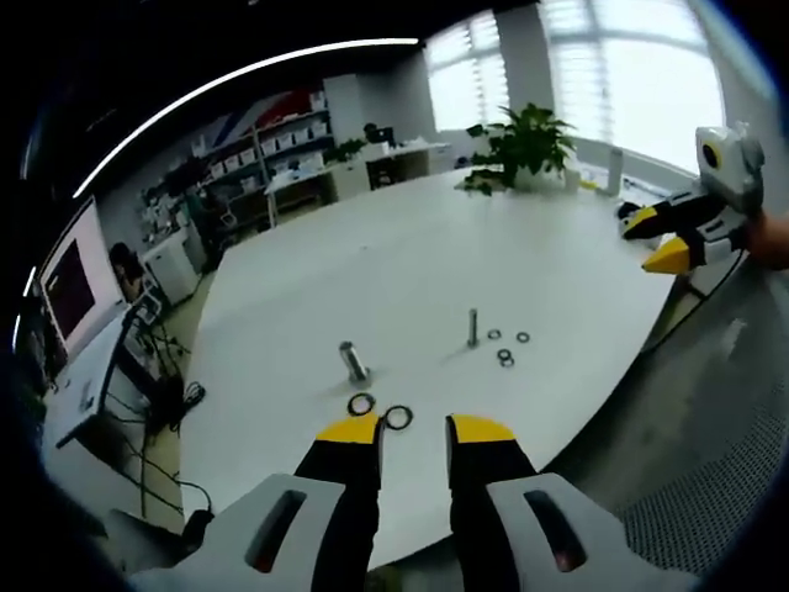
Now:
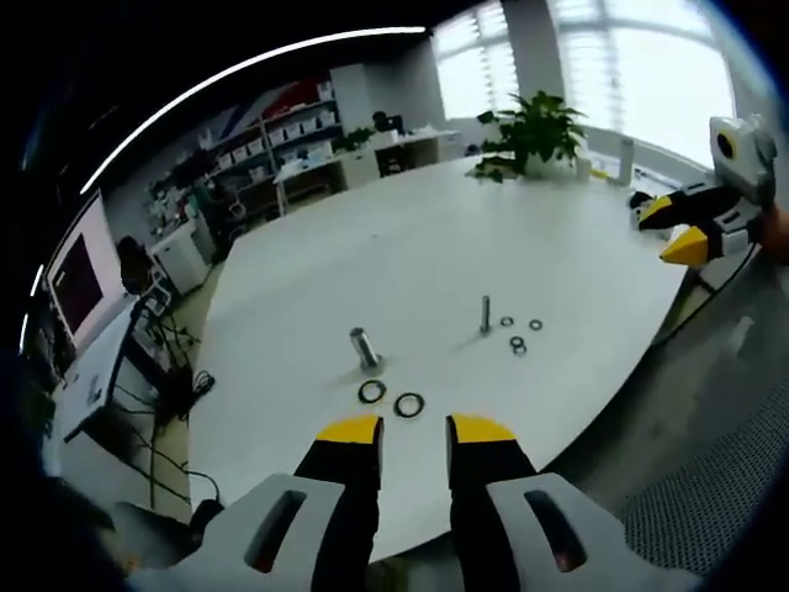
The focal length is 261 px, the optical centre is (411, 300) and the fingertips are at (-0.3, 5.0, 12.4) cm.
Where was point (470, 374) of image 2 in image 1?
[458, 386]
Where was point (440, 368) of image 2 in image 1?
[430, 380]
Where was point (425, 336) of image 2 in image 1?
[414, 348]
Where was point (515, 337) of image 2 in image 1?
[503, 349]
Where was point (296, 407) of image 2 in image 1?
[287, 419]
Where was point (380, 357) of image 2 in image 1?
[369, 370]
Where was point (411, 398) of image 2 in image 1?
[400, 411]
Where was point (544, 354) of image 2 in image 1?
[532, 366]
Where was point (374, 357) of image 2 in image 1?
[363, 370]
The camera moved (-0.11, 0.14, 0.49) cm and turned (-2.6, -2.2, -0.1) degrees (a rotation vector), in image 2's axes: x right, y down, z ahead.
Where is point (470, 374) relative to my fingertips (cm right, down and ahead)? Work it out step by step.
Match in image 1: (458, 386)
Lens distortion: small
Without the rotation = (458, 386) rotated by (2.6, 2.2, 0.1) degrees = (468, 374)
Disparity in x = 468 − 470 = -2 px, too small to triangulate
Depth ≈ 29.9 cm
Right of the camera ≈ 7.1 cm
Down from the camera ≈ 8.8 cm
Offset = (right, down, depth) − fingertips = (7.1, 8.8, 29.9) − (-0.3, 5.0, 12.4) = (7.4, 3.8, 17.5) cm
Between the fingers? no
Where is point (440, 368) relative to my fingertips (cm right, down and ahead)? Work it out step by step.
Match in image 1: (430, 380)
Lens distortion: small
Without the rotation = (430, 380) rotated by (2.6, 2.2, 0.1) degrees = (440, 368)
Disparity in x = 440 − 440 = 0 px, too small to triangulate
Depth ≈ 31.4 cm
Right of the camera ≈ 3.7 cm
Down from the camera ≈ 8.3 cm
Offset = (right, down, depth) − fingertips = (3.7, 8.3, 31.4) − (-0.3, 5.0, 12.4) = (4.0, 3.3, 19.0) cm
Between the fingers? no
